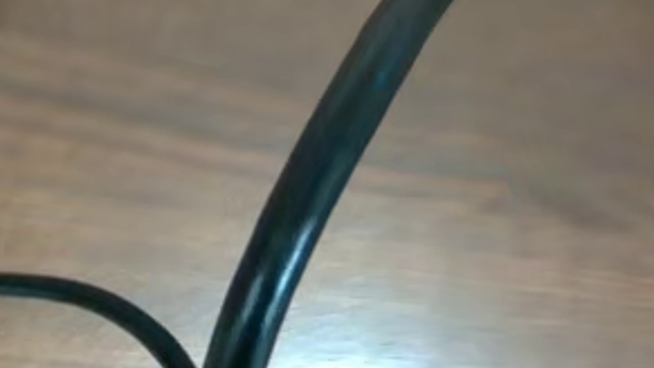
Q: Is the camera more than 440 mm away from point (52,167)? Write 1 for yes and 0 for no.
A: 0
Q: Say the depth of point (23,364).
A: 219 mm
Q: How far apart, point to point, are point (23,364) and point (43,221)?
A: 47 mm
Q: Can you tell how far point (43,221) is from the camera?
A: 215 mm
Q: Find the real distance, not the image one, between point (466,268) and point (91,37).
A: 152 mm
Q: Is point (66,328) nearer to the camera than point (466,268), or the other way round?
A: point (66,328)
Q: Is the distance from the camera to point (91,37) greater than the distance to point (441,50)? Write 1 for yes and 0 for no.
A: 0
